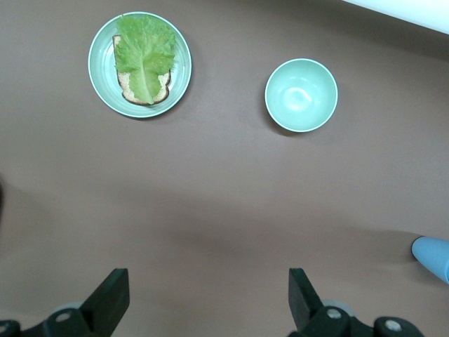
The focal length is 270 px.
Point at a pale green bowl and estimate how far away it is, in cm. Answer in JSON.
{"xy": [302, 91], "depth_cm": 53.5}
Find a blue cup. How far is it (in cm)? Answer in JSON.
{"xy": [431, 250], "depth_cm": 52.3}
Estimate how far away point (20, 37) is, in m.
0.533
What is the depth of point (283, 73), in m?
0.515
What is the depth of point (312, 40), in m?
0.539
